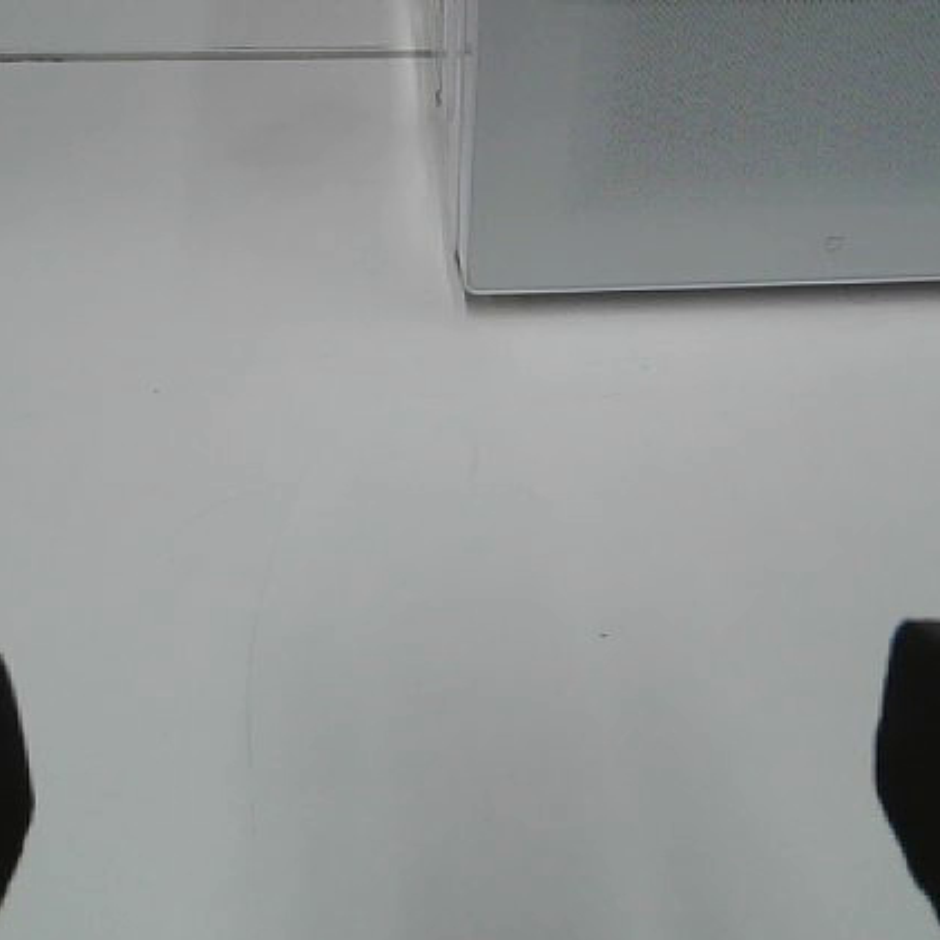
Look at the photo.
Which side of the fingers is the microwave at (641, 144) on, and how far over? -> Roughly 8.8 cm right.
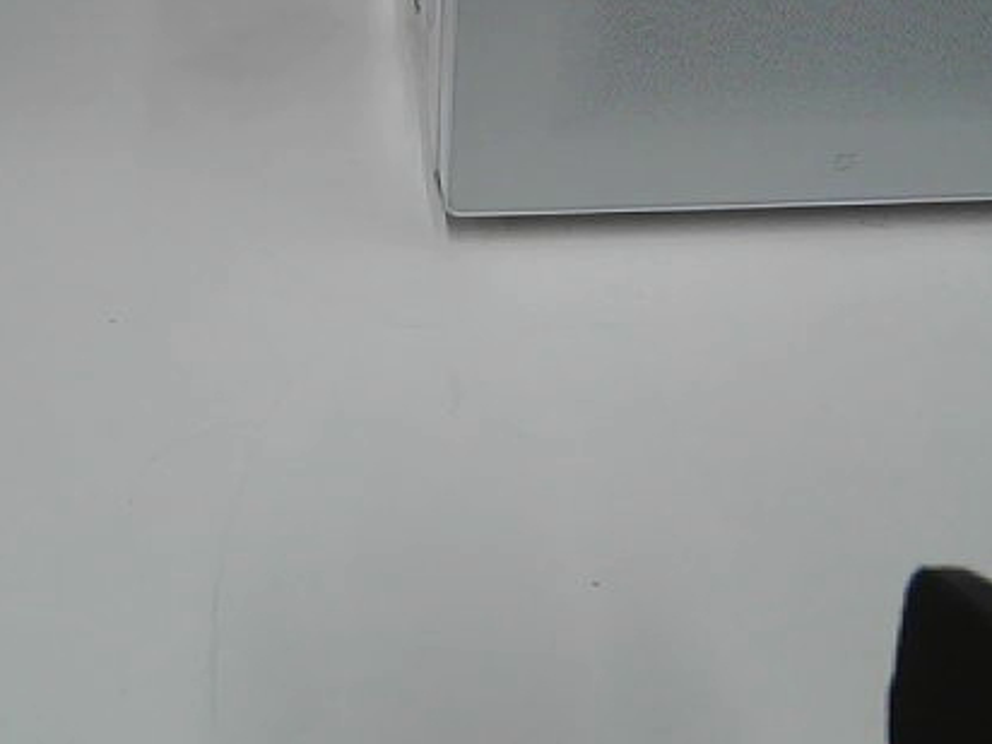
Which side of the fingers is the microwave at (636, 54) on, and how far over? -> Roughly 8.8 cm right.
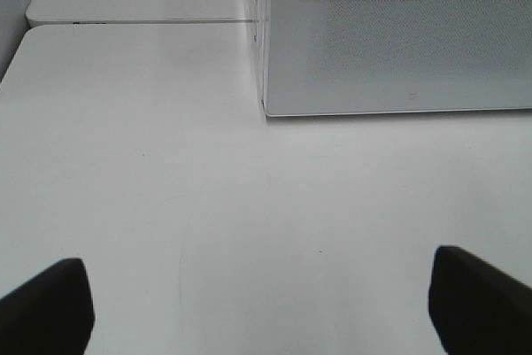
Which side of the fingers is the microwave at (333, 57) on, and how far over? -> Roughly 8.5 cm right.
